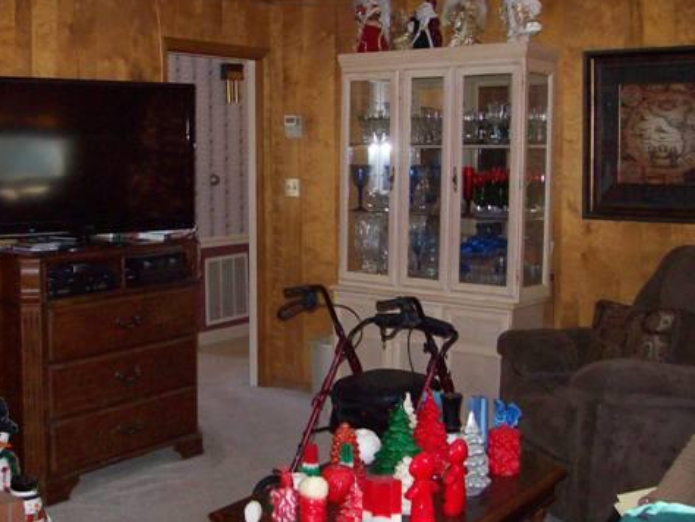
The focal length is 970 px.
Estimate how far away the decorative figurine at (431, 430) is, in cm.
313.2
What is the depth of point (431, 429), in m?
3.069
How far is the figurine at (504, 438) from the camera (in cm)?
328.0
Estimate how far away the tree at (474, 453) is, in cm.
302.6
